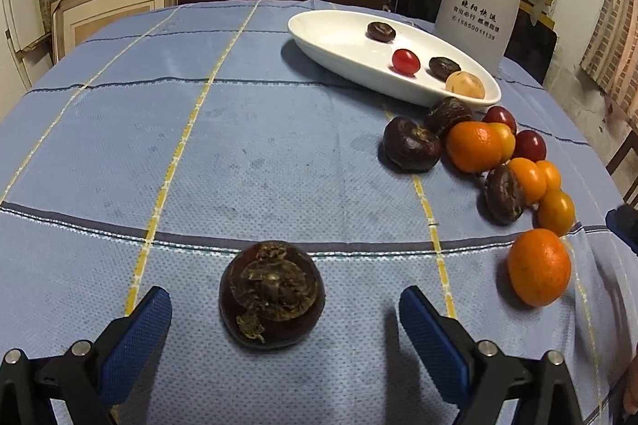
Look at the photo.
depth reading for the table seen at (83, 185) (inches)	6.1
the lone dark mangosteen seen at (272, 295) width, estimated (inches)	1.6
